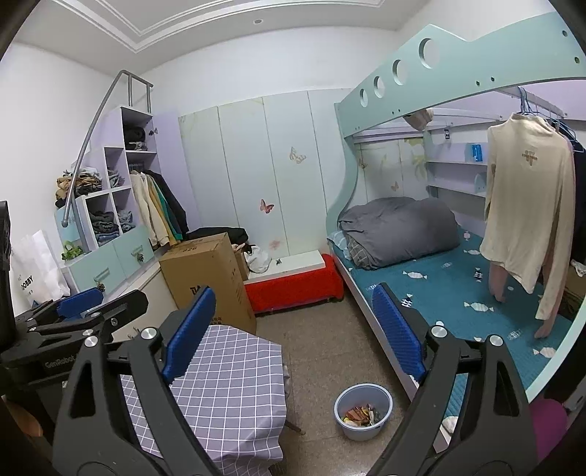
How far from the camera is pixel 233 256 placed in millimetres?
1586

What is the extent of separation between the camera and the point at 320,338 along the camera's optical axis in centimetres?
149.1

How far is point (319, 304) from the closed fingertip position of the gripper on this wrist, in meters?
1.892

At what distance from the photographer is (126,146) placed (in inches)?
52.16

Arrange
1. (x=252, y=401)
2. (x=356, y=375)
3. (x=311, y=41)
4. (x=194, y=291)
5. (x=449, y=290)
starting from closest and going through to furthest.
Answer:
(x=252, y=401)
(x=449, y=290)
(x=356, y=375)
(x=194, y=291)
(x=311, y=41)

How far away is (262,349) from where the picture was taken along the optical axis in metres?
0.606

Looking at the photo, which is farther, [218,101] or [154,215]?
[218,101]

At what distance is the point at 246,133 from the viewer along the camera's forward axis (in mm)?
1798

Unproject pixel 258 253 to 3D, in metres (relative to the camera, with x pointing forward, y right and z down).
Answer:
(1.882, -0.303, 0.237)

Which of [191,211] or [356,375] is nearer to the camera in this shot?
[356,375]

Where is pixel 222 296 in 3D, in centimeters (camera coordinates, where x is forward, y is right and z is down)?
(137.3, -46.6, 46.3)

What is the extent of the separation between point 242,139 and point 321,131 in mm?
687

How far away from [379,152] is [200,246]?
67.17 inches

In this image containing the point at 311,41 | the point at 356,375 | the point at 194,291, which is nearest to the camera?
the point at 356,375

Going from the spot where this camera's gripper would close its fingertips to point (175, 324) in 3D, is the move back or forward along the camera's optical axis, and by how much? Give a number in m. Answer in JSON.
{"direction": "back", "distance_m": 0.057}

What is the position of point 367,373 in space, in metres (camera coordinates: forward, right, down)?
(1.082, 0.436, 0.883)

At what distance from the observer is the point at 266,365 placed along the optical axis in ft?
1.772

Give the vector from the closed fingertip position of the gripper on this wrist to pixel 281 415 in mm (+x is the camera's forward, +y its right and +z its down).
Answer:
(257, -30, 406)

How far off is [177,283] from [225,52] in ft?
6.677

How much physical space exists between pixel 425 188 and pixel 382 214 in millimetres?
783

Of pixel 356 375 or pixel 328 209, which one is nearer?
pixel 356 375

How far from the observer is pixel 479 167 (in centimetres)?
126.7

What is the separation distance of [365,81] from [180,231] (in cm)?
162.4

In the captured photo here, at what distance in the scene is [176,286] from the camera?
1.318 meters

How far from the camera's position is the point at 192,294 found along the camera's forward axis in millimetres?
1342

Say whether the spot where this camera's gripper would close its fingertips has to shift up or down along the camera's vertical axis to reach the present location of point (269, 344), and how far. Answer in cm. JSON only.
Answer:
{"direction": "down", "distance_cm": 33.1}

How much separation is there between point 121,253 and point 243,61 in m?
1.859
